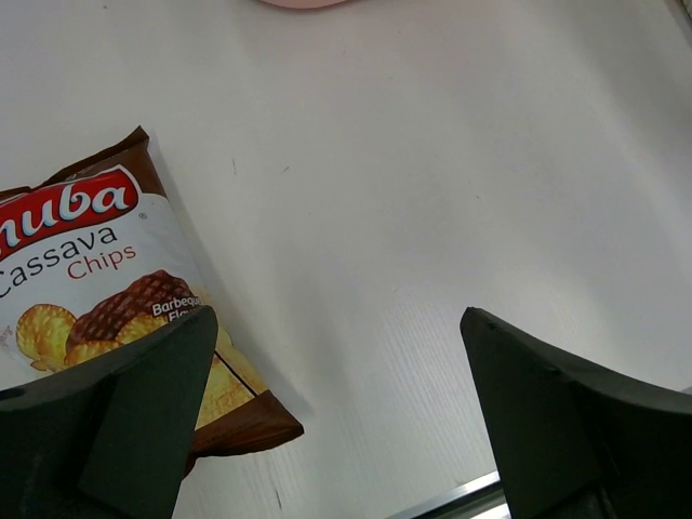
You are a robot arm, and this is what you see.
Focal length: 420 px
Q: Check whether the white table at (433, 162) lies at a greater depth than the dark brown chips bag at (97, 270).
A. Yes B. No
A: A
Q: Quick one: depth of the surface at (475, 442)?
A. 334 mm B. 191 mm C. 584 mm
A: A
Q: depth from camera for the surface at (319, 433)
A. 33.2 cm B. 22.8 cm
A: A
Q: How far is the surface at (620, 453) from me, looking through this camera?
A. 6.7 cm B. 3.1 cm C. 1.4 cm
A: A
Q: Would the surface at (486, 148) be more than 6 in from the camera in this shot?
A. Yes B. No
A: A
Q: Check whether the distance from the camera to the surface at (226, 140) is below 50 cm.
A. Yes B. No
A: A
